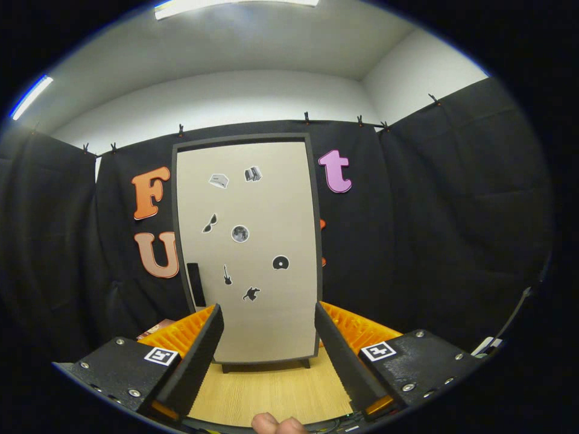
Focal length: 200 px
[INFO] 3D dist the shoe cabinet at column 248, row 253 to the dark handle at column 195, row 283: 6.5 in
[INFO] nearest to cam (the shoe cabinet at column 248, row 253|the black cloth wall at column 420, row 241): the shoe cabinet
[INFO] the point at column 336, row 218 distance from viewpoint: 41.8 in
